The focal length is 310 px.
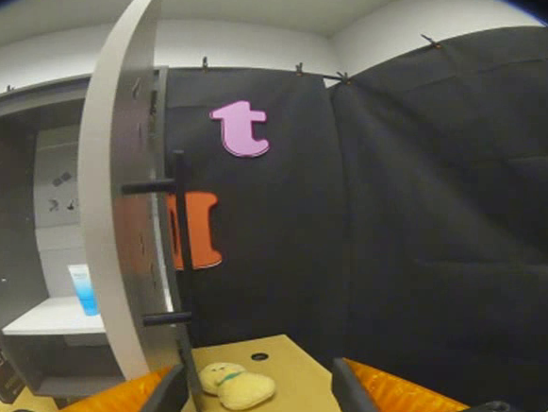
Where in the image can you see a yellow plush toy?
(239, 386)

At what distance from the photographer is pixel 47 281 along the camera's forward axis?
0.66 m

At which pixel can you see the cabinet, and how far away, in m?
(16, 243), 0.540 m

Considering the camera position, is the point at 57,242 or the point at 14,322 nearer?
the point at 14,322

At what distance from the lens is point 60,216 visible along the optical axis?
0.69 meters

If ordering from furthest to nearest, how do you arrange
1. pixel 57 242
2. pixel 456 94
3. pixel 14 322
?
pixel 456 94 → pixel 57 242 → pixel 14 322

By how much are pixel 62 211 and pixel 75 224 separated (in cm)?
5.9

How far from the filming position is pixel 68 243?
0.70 metres

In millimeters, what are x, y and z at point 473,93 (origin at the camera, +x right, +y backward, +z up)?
(739, -909, 533)

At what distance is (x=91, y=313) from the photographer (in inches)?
21.22

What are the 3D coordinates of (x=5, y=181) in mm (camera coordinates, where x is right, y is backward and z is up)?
(-601, -505, 106)

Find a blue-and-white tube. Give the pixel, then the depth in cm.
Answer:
(85, 290), 52.4 cm

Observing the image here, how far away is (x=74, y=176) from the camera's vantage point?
2.354ft

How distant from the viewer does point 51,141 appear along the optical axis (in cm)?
69.3

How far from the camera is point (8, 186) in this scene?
51.9 cm

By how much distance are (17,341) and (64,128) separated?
0.65 metres

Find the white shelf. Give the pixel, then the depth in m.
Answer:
(58, 318), 0.504 m

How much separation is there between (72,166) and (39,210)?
0.17 metres

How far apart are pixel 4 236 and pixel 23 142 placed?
29.9 cm

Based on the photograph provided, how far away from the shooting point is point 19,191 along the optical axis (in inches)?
22.84

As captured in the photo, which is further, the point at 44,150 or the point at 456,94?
the point at 456,94
